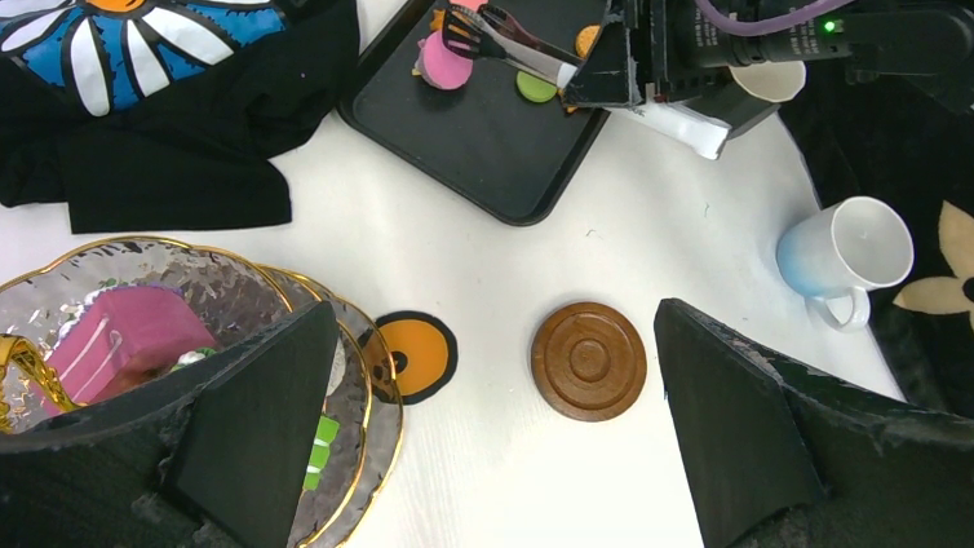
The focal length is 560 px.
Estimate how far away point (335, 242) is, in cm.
51.3
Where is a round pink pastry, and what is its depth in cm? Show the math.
Location: (446, 69)
Edges: (420, 45), (463, 84)
Size in the image = sqrt((463 - 420)^2 + (84 - 45)^2) = 58 px
Physical size: about 5.5 cm
Depth = focal length * physical size / size in the image = 560 * 5.5 / 58 = 53.1 cm
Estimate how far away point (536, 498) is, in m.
0.48
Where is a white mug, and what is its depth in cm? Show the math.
Location: (845, 253)
Edges: (807, 298), (892, 210)
Size in the image = sqrt((892 - 807)^2 + (298 - 210)^2) = 122 px
Physical size: about 11.3 cm
Depth = focal length * physical size / size in the image = 560 * 11.3 / 122 = 51.9 cm
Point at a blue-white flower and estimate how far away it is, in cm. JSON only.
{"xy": [125, 17], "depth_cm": 44.0}
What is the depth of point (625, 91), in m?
0.39
